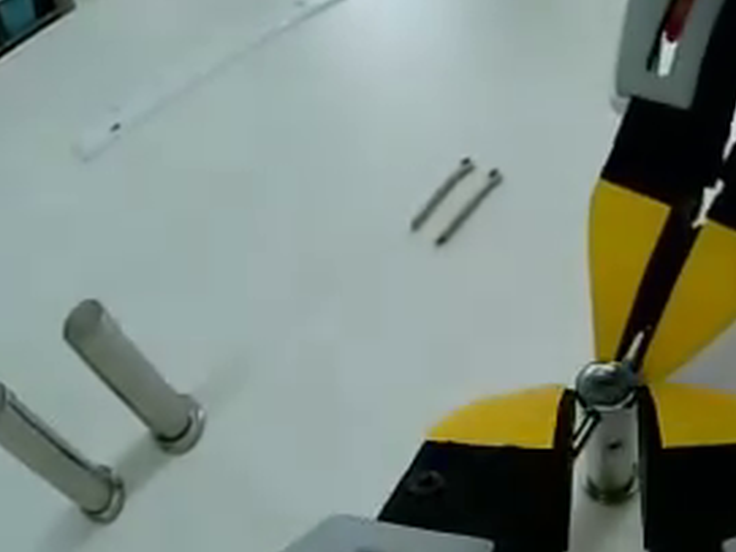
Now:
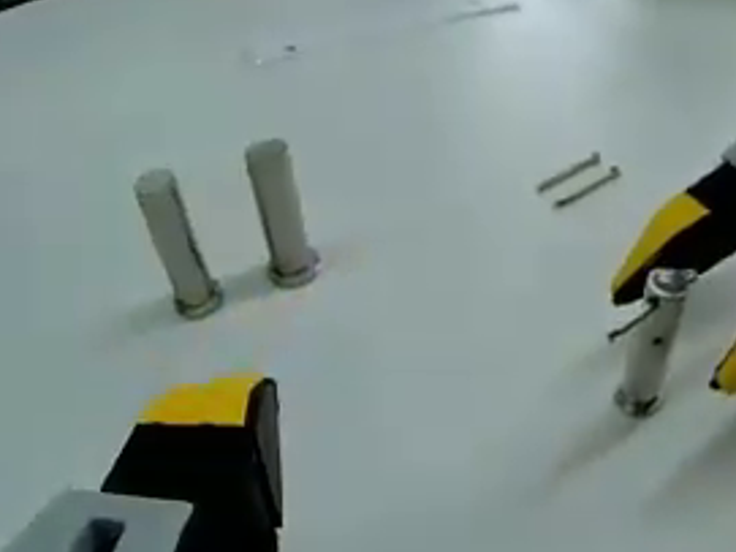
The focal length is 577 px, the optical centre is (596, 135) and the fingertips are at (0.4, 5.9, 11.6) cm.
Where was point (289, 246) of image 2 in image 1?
[157, 408]
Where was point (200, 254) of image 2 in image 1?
[75, 452]
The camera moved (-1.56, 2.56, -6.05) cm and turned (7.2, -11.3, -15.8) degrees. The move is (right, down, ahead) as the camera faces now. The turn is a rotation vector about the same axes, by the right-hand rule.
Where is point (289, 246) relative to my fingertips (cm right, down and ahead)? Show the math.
Same point in image 1: (157, 408)
Lens distortion: too large to triangulate
Depth ≈ 22.2 cm
Right of the camera ≈ -13.3 cm
Down from the camera ≈ 4.8 cm
From the fingertips = (right, down, depth) - fingertips = (-13.3, 4.8, 22.2) - (0.4, 5.9, 11.6) = (-13.7, -1.1, 10.6) cm
Is that point where the fingertips would close? no
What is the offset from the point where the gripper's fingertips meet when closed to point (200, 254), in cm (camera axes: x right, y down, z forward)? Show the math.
Same point in image 1: (75, 452)
Lens distortion: too large to triangulate
Depth ≈ 20.1 cm
Right of the camera ≈ -16.9 cm
Down from the camera ≈ 5.1 cm
From the fingertips = (right, down, depth) - fingertips = (-16.9, 5.1, 20.1) - (0.4, 5.9, 11.6) = (-17.3, -0.8, 8.5) cm
Is that point where the fingertips would close? no
